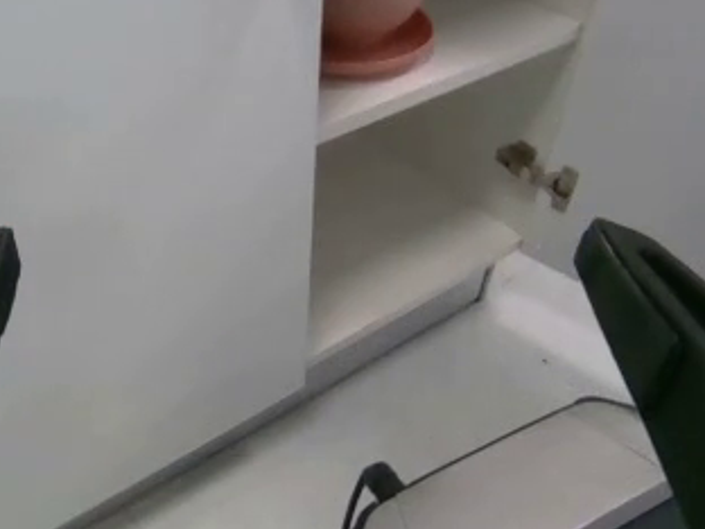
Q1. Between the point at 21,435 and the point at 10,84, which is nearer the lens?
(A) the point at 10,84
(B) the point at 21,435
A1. (A) the point at 10,84

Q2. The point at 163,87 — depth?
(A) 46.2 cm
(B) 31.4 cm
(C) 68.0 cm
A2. (A) 46.2 cm

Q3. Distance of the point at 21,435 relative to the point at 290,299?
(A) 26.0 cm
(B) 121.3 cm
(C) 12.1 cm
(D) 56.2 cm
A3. (A) 26.0 cm

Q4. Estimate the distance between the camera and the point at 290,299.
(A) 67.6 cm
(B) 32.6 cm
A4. (A) 67.6 cm

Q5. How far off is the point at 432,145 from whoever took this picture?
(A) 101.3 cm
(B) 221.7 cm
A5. (A) 101.3 cm

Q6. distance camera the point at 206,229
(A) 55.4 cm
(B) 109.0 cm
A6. (A) 55.4 cm

